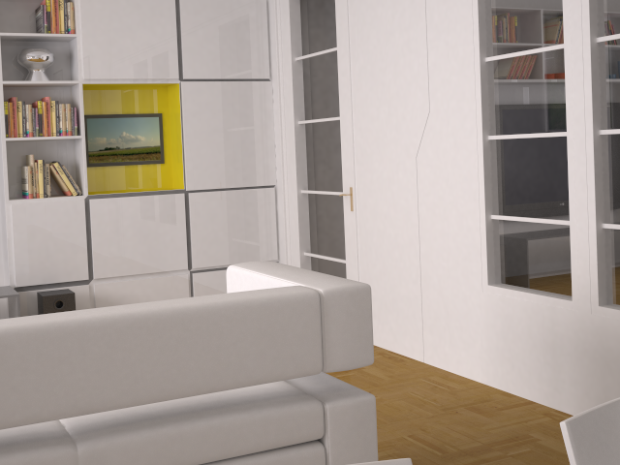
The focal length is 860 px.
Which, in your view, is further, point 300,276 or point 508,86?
point 508,86

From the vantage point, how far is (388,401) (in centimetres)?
437

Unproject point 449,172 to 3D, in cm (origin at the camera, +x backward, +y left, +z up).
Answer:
(-471, -77, 33)

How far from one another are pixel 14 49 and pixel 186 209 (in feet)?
5.54

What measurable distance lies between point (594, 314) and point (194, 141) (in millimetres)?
3465

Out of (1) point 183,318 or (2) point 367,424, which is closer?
(1) point 183,318

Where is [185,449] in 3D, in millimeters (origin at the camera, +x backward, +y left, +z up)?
(-2465, 352, -610)

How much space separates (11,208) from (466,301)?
3.16m

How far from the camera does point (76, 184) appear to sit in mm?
6105

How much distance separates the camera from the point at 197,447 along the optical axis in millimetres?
2482

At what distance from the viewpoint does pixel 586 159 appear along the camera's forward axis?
3.82 metres

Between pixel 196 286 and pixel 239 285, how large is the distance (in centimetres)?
333

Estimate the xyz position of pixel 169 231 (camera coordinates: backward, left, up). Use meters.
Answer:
(-6.35, 1.04, 0.01)

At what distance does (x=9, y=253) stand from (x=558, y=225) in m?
3.70

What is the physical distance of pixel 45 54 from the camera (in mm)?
5895

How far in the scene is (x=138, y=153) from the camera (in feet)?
21.3

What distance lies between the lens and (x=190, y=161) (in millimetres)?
6389

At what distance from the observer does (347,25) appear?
18.2ft

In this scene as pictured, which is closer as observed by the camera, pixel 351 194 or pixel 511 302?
pixel 511 302

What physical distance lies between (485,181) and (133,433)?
103 inches

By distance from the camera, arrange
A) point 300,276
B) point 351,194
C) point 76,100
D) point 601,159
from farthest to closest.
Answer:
point 76,100
point 351,194
point 601,159
point 300,276

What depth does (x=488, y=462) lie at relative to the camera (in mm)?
3504

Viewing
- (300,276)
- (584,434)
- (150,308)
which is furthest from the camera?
(300,276)
